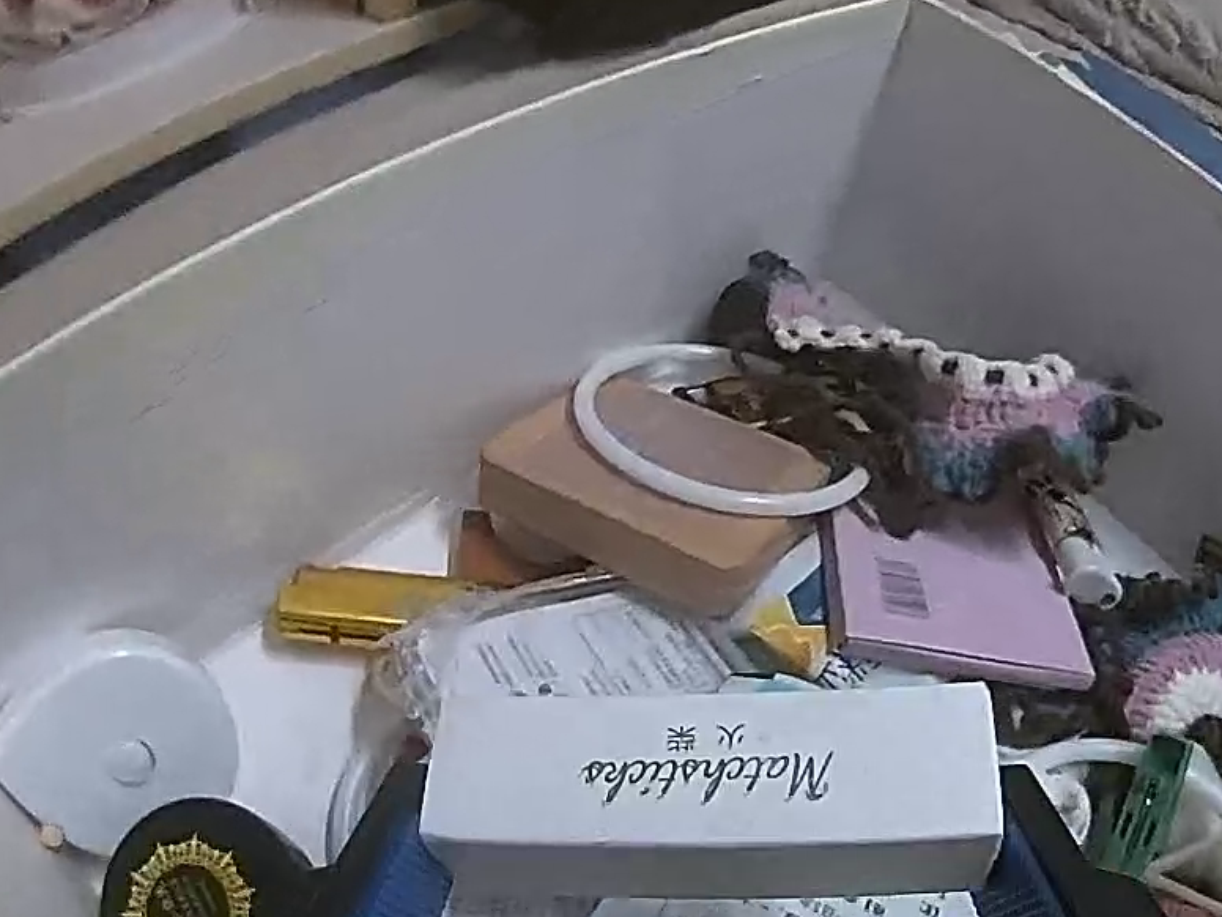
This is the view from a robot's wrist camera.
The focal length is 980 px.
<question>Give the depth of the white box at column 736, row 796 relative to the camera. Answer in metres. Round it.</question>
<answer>Maybe 0.10 m.</answer>
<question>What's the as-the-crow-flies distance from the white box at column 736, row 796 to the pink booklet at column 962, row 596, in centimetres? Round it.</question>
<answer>Close to 15 cm.</answer>
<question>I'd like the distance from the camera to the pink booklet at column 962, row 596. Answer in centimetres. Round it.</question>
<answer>24 cm, roughly.</answer>
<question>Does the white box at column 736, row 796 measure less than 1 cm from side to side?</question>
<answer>no</answer>
